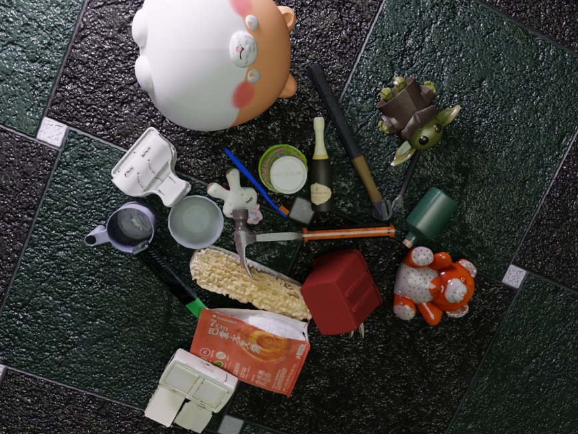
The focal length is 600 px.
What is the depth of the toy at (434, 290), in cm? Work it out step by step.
Edge pixels: (393, 285), (474, 285)
True size across the line of sight: about 16.9 cm
Apparent size = 474 - 393 = 81 px
Depth = focal length * true size / apparent size = 600 * 16.9 / 81 = 125.2 cm
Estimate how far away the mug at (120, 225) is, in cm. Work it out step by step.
Edge pixels: (85, 236), (153, 236)
True size across the line of sight: about 12.9 cm
Apparent size = 153 - 85 = 68 px
Depth = focal length * true size / apparent size = 600 * 12.9 / 68 = 113.8 cm
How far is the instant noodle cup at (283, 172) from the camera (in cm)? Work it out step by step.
Edge pixels: (283, 144), (283, 194)
True size across the line of sight: about 9.6 cm
Apparent size = 194 - 144 = 50 px
Depth = focal length * true size / apparent size = 600 * 9.6 / 50 = 115.2 cm
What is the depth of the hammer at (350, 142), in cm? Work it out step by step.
Edge pixels: (314, 63), (386, 220)
True size across the line of sight: about 33.6 cm
Apparent size = sqrt((386 - 314)^2 + (220 - 63)^2) = 173 px
Depth = focal length * true size / apparent size = 600 * 33.6 / 173 = 116.5 cm
